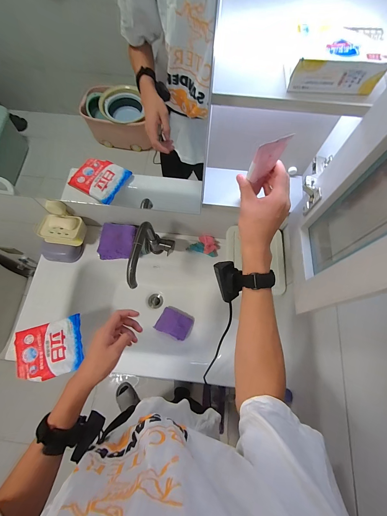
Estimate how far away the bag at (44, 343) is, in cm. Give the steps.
Edge pixels: (15, 362), (82, 342)
True span ~ 21.2 cm
Span in the image = sqrt((82 - 15)**2 + (362 - 342)**2) = 70 px
Focal length ~ 240 px
Depth = focal length * true span / span in the image = 240 * 21.2 / 70 = 72.7 cm
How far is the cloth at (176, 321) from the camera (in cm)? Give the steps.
Edge pixels: (159, 316), (191, 330)
True span ~ 12.6 cm
Span in the image = sqrt((191 - 159)**2 + (330 - 316)**2) = 35 px
Depth = focal length * true span / span in the image = 240 * 12.6 / 35 = 86.4 cm
